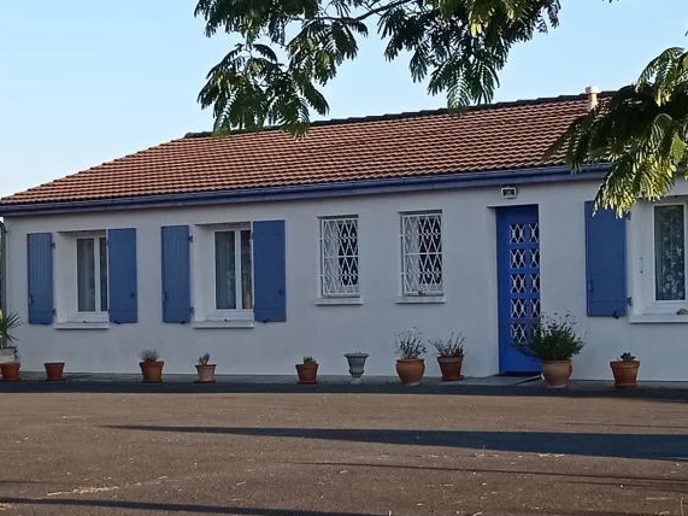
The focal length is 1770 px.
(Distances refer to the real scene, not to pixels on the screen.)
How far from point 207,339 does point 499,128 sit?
493cm

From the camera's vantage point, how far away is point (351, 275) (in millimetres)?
23475

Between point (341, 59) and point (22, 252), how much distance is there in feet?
65.1

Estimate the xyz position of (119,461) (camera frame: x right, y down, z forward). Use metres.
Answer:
(-1.57, 1.43, 12.48)

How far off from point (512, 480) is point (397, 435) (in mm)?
3263

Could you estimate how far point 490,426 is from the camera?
582 inches

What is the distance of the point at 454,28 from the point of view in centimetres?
759

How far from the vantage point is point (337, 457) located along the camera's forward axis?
488 inches

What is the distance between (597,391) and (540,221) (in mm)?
2899

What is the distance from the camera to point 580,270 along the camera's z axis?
21.0 metres

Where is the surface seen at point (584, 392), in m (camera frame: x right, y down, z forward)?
(2.62, 1.46, 19.16)

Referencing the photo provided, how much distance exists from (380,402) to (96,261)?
904cm

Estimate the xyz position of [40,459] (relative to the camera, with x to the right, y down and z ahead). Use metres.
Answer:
(-2.16, 1.44, 12.67)

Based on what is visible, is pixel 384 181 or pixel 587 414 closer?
pixel 587 414

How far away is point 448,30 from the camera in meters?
7.60

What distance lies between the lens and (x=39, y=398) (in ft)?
67.5

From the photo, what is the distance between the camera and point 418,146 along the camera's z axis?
24.1m

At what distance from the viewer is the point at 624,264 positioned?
20.6 m

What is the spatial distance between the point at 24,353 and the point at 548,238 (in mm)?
8926
